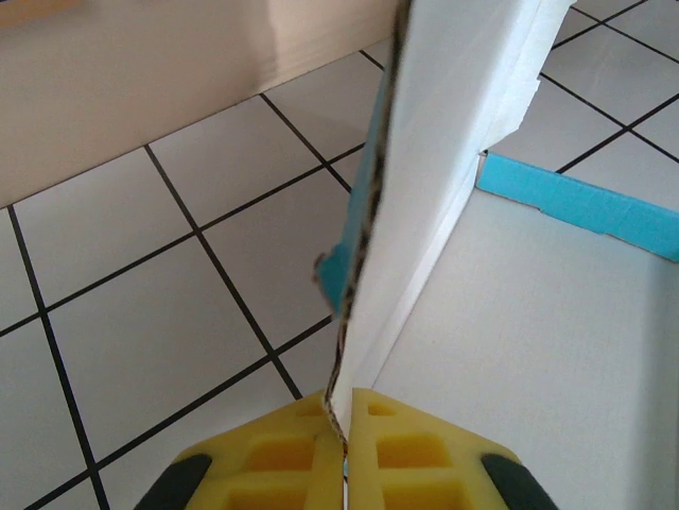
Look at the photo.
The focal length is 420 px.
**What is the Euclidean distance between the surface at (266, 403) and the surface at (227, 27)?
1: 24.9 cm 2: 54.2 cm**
1

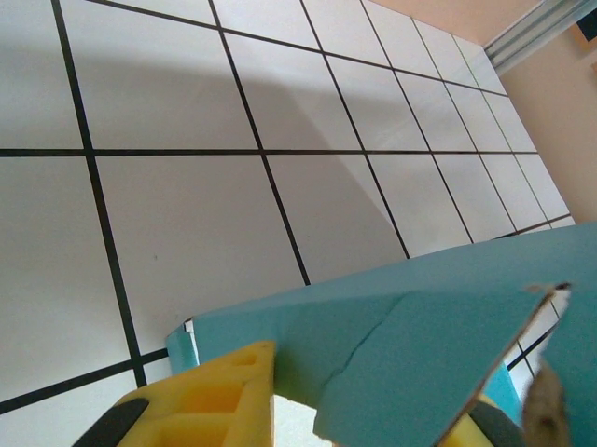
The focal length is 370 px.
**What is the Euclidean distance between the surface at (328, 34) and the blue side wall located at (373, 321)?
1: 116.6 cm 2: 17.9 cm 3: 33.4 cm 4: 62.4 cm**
3

